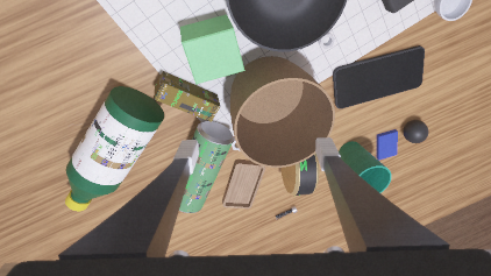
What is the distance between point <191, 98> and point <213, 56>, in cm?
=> 7 cm
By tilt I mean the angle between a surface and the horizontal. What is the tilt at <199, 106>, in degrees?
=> 1 degree
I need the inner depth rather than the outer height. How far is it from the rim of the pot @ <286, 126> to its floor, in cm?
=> 9 cm
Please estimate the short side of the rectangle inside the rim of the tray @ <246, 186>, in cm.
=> 4 cm
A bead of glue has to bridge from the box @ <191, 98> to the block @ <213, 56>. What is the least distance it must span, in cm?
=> 2 cm
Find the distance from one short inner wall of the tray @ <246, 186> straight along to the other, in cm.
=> 8 cm
